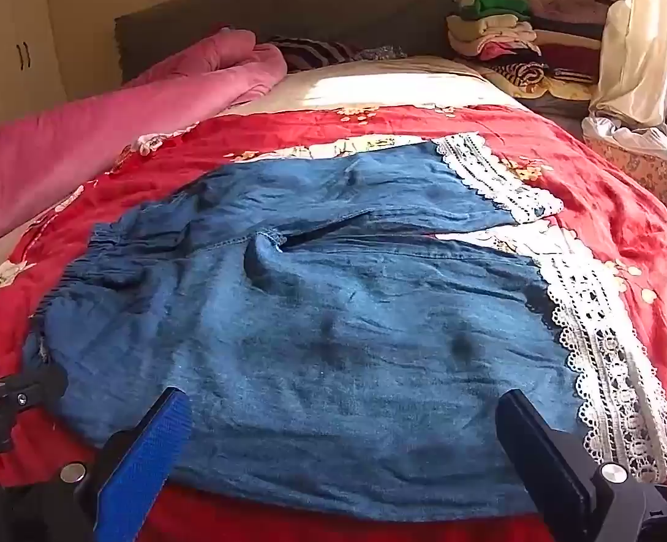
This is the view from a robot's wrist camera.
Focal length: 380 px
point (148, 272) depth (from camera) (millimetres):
295
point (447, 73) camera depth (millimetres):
1214
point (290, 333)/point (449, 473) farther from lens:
point (290, 333)
